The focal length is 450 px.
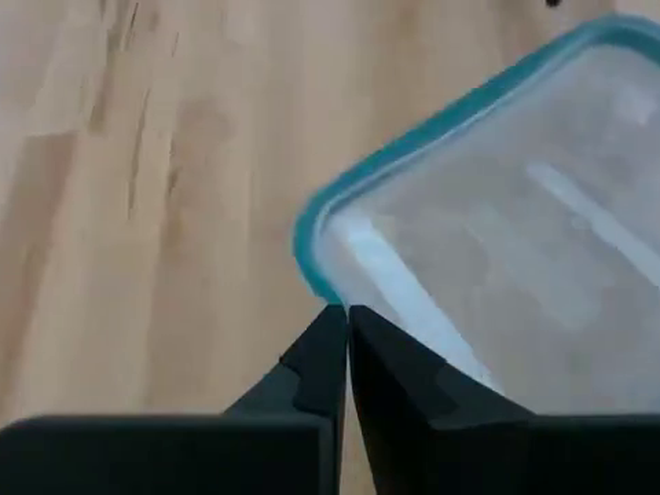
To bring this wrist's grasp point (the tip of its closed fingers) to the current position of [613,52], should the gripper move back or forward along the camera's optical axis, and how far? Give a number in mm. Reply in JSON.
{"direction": "forward", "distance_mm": 154}

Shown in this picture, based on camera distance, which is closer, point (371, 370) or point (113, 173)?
point (371, 370)

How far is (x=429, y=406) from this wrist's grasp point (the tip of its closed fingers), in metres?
0.050

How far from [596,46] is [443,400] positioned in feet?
0.929

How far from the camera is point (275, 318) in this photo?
198mm

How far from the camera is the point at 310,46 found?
0.886 feet

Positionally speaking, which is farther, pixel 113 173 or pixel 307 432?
pixel 113 173

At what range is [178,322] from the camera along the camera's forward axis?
0.651ft

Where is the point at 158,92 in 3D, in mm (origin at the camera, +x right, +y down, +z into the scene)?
(-101, -91, 257)

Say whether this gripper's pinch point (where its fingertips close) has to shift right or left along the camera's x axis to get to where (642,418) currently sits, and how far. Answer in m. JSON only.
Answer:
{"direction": "right", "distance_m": 0.020}

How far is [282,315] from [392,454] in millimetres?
130

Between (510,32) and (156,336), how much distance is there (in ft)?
0.875

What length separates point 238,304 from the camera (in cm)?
20.1

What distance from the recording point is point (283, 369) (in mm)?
72

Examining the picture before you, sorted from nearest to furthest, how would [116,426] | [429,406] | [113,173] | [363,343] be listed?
[116,426]
[429,406]
[363,343]
[113,173]

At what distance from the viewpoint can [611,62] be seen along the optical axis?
10.25 inches

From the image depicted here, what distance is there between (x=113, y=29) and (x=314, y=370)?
296 mm

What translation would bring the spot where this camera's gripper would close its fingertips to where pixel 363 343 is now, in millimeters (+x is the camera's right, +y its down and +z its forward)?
(1, -2, -23)

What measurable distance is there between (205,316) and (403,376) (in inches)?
5.78

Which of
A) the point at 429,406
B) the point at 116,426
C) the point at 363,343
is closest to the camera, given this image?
the point at 116,426

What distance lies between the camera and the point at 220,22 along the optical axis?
0.279 metres

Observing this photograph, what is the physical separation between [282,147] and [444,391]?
0.194 metres

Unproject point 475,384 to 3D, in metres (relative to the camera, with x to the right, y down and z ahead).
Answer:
(0.022, 0.021, 0.068)

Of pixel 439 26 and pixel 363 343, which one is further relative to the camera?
pixel 439 26

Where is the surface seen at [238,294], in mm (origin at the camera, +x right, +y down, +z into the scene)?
(-42, 22, 203)

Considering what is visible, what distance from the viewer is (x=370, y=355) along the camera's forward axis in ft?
0.271

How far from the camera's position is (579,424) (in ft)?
0.116
